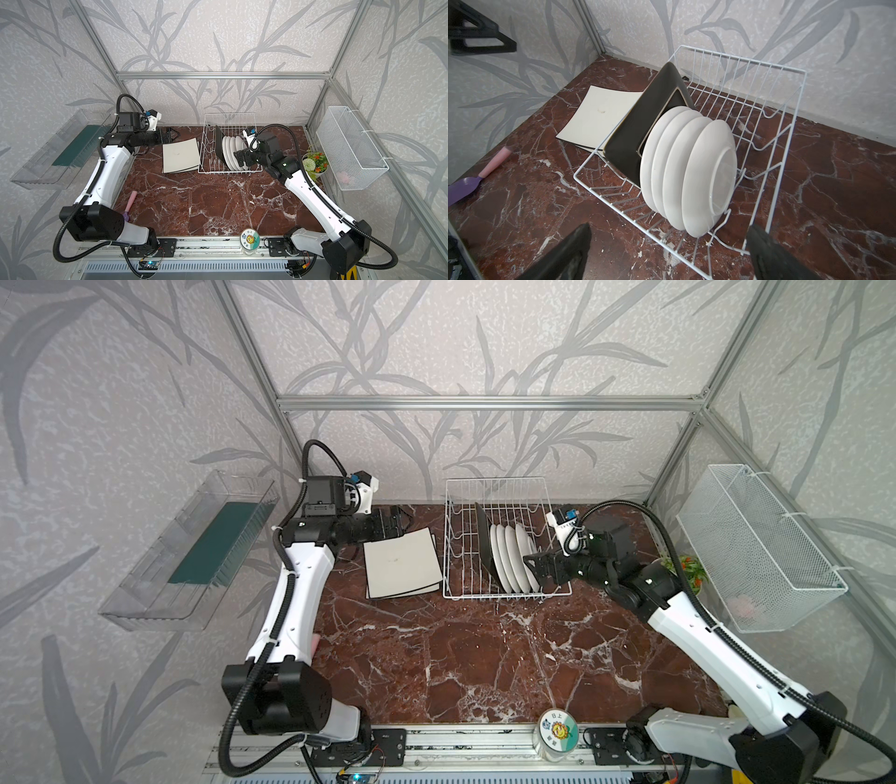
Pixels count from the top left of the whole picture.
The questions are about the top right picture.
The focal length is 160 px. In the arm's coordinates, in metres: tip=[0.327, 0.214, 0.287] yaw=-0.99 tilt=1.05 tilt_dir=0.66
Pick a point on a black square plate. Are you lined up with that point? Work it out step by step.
Black square plate: at (637, 136)
Spot straight below the gripper: (683, 245)
Error right in the picture ≈ -0.053 m
Error up in the picture ≈ 0.126 m
Picture right, in the arm's axes = (cos(yaw), sin(yaw)) = (cos(-0.99), sin(-0.99)) = (0.549, -0.836)
Picture up, in the arm's axes = (-sin(yaw), cos(yaw)) = (0.836, 0.549)
Move = error right * picture right + error up * picture up = -0.053 * (0.549, -0.836) + 0.126 * (0.836, 0.549) = (0.076, 0.113) m
Goal = tip + move = (0.327, 0.214) + (0.076, 0.113) = (0.403, 0.327) m
Length of the move = sqrt(0.076^2 + 0.113^2) = 0.136 m
Lined up (within 0.02 m)? 0.136 >= 0.02, so no
